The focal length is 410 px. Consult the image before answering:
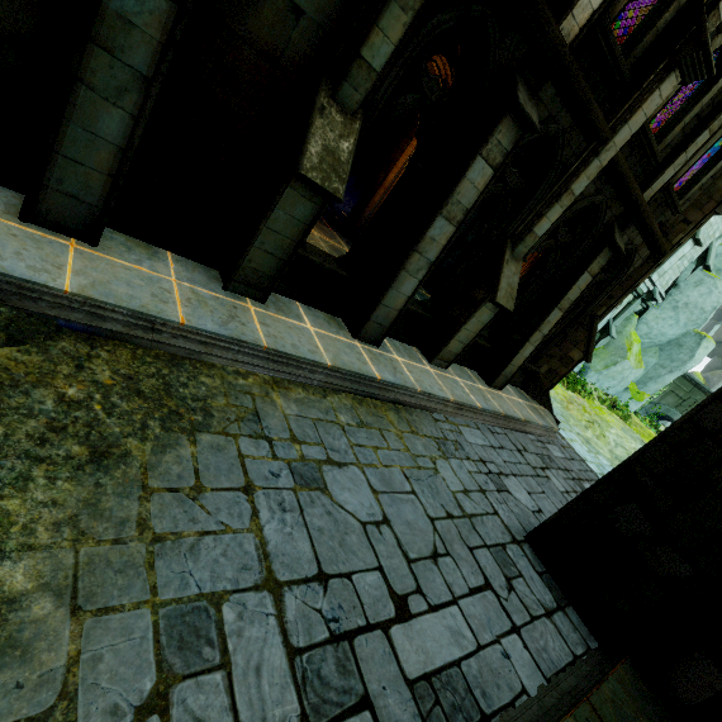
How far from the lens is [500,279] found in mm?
8376

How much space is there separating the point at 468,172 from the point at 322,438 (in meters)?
4.86

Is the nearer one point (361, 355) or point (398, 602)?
point (398, 602)

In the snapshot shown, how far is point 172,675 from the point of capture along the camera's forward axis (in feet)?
8.08

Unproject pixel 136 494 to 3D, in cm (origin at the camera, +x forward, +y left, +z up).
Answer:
(316, 175, -104)

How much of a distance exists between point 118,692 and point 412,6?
6936mm

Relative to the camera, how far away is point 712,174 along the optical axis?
10.3 meters

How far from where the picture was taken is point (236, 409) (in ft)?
15.1

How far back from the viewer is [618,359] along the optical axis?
20771 millimetres

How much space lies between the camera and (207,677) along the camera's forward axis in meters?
2.57

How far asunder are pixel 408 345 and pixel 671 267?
18181 millimetres

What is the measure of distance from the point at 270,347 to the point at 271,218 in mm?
1755

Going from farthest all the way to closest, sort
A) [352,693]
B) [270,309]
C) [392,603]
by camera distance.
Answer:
[270,309]
[392,603]
[352,693]

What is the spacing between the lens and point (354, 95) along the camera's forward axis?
5.27 metres

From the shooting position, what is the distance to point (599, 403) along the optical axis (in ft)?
63.9

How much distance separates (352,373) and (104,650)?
4.63m

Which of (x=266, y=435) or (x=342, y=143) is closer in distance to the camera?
(x=266, y=435)

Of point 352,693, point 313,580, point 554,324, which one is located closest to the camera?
point 352,693

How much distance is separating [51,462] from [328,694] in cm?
261

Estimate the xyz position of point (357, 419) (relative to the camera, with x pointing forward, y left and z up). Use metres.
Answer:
(6.05, 0.05, -0.88)

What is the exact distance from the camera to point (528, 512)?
23.9ft

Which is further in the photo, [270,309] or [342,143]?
[270,309]

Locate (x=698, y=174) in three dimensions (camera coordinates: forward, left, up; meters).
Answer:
(10.22, -8.54, 4.73)
